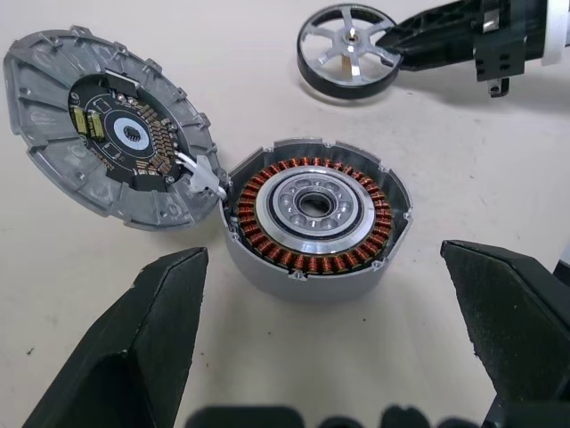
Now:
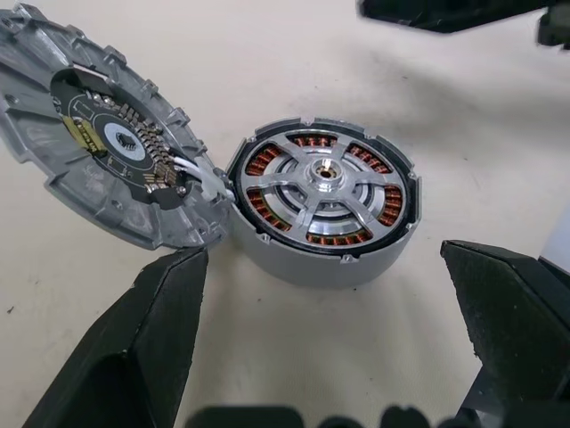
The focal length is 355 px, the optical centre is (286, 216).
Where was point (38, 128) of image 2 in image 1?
moved
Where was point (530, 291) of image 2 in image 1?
on the gripper
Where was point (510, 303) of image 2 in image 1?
on the gripper
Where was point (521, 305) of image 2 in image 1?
on the gripper
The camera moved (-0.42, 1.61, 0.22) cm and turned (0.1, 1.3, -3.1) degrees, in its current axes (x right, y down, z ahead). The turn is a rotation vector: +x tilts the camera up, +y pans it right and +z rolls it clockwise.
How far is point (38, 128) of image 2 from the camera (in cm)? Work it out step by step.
Match in image 1: it moved, so can't triangulate
Depth ≈ 8.0 cm
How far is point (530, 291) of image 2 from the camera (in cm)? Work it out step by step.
Match in image 1: it moves with the camera, so can't triangulate
Depth ≈ 6.9 cm
